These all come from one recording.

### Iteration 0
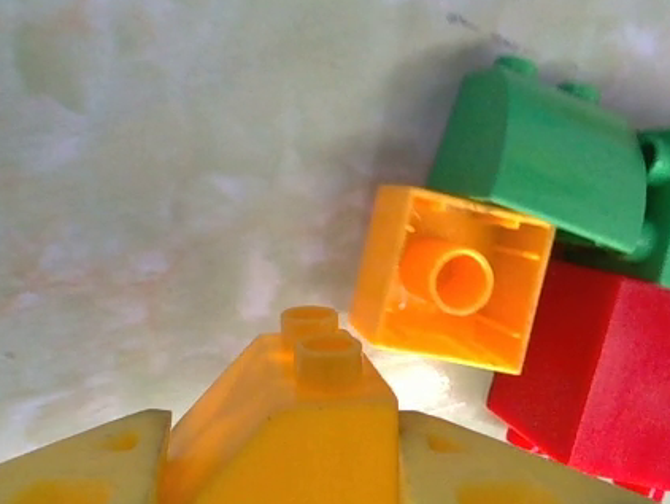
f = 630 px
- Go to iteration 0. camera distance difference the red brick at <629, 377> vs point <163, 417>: 0.038 m
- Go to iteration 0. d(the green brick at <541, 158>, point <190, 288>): 0.075 m

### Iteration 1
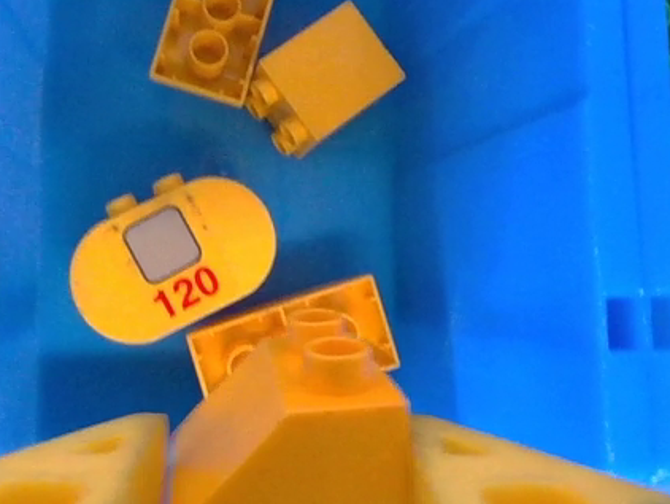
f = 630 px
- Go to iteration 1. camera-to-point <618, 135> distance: 0.135 m
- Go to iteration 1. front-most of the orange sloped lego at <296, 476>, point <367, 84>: the orange sloped lego at <296, 476>
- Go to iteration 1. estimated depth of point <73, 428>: 0.204 m
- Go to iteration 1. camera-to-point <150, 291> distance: 0.181 m
